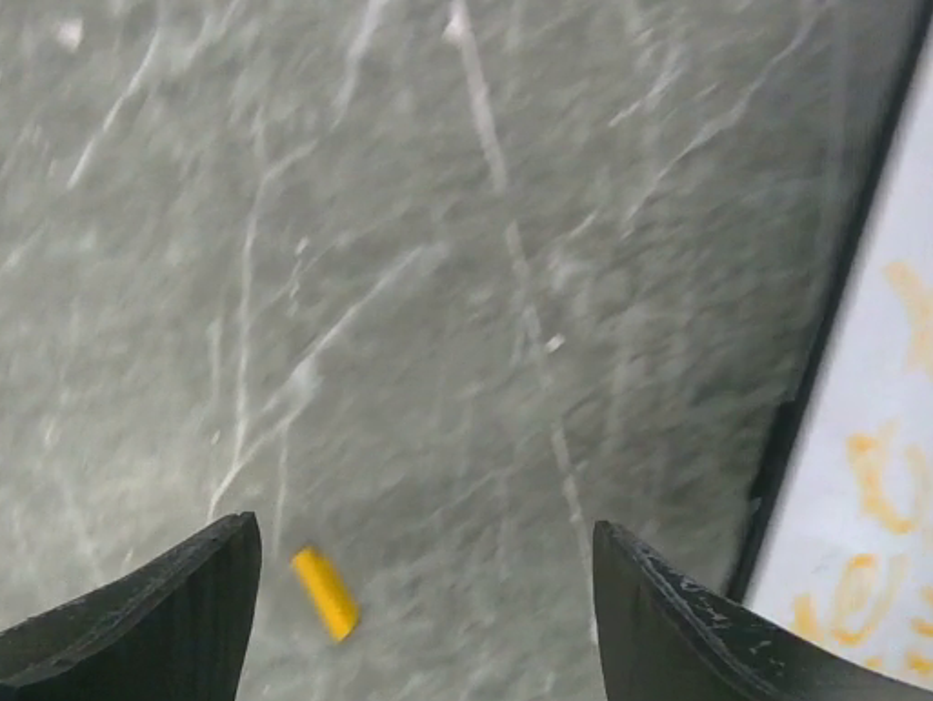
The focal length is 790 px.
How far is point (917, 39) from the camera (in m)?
0.220
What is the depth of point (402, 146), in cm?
37.4
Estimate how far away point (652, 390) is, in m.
0.392
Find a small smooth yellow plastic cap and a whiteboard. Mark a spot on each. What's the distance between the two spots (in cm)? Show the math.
Small smooth yellow plastic cap: pixel (317, 574), depth: about 35.1 cm
Whiteboard: pixel (901, 563), depth: about 26.3 cm
Difference in the image plane: about 21.3 cm
Depth difference = 35.1 - 26.3 = 8.8 cm
Straight-line distance = sqrt(difference in the image plane^2 + depth difference^2) = sqrt(21.3^2 + 8.8^2) = 23.0 cm
